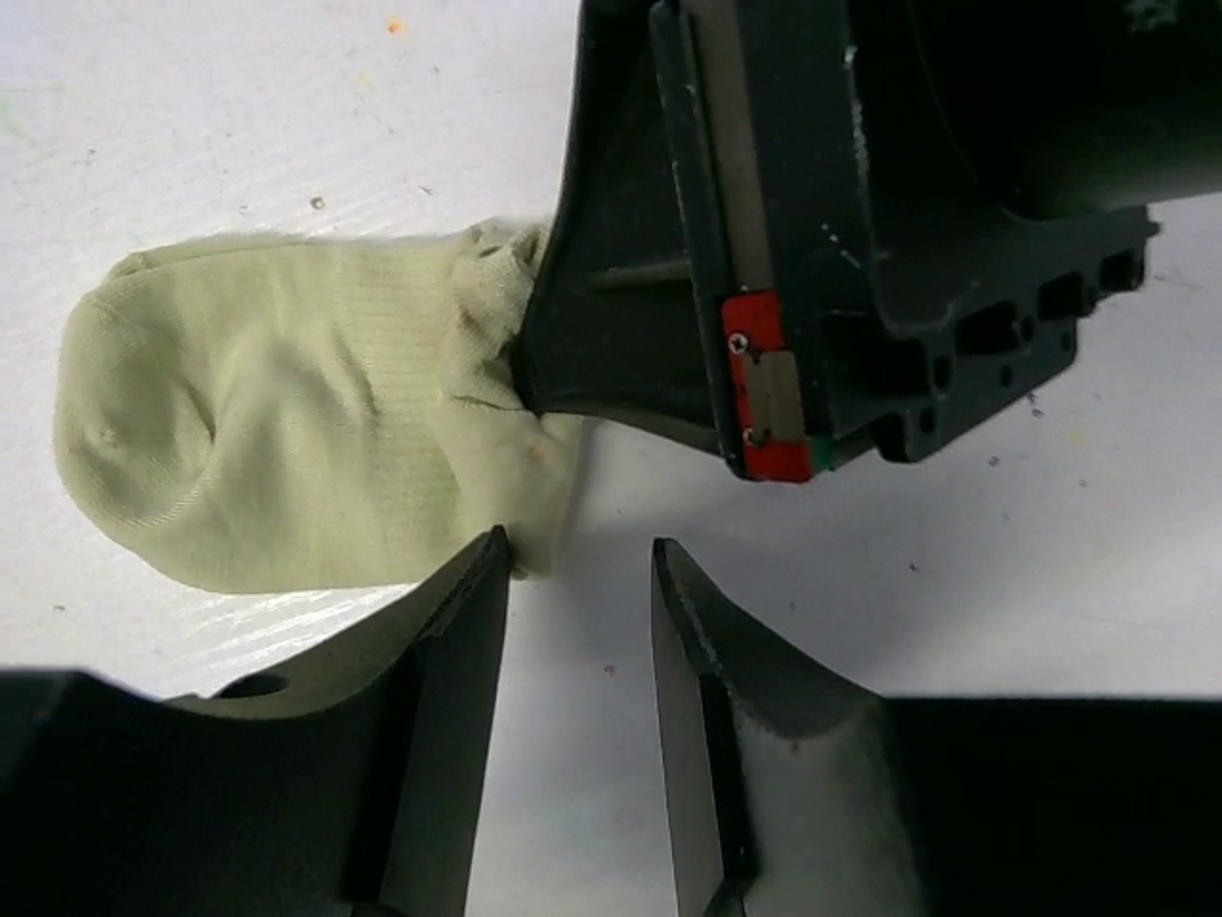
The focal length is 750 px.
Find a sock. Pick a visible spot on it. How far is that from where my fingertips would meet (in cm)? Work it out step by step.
Where the fingertips would meet: at (578, 552), depth ≈ 14.9 cm
Sock: at (291, 415), depth ≈ 15.9 cm
Ahead = object depth − fingertip depth = 15.9 − 14.9 = 1.0 cm
Right of the fingertips ≈ -6.2 cm
Down from the fingertips ≈ -2.8 cm
Distance = √(ahead² + right² + down²) = √(1.0² + (-6.2)² + (-2.8)²) = 6.9 cm
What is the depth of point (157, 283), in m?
0.158
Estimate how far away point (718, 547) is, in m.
0.173
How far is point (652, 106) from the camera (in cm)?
10.6
